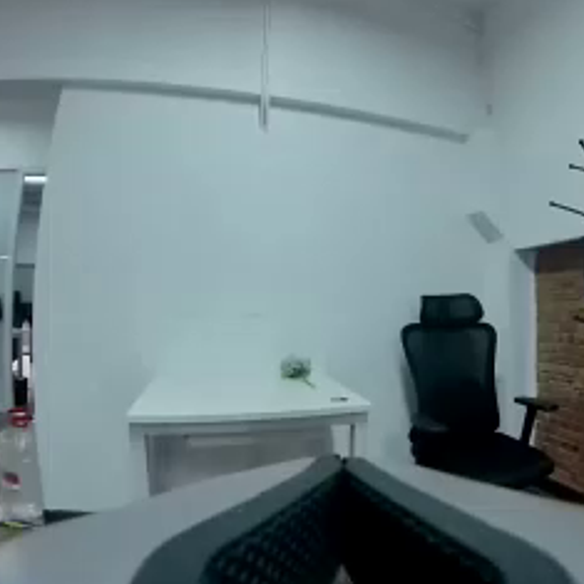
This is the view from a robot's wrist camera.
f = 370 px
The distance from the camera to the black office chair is 1.855m.
